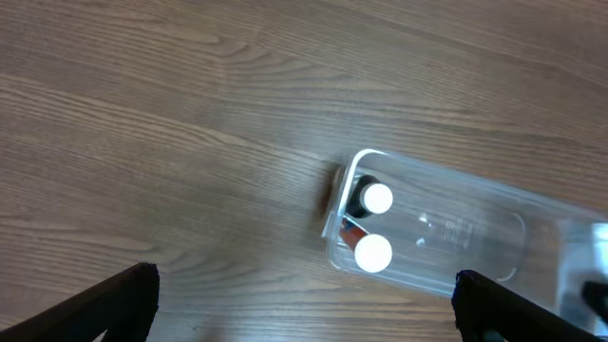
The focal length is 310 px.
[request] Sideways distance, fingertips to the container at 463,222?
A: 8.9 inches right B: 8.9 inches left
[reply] A
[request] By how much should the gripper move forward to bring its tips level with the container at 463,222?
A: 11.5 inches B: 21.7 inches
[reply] A
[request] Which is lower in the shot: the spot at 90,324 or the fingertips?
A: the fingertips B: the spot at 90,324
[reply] B
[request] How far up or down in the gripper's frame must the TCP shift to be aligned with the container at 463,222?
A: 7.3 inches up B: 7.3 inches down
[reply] B
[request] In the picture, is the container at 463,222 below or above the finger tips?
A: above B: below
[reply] A
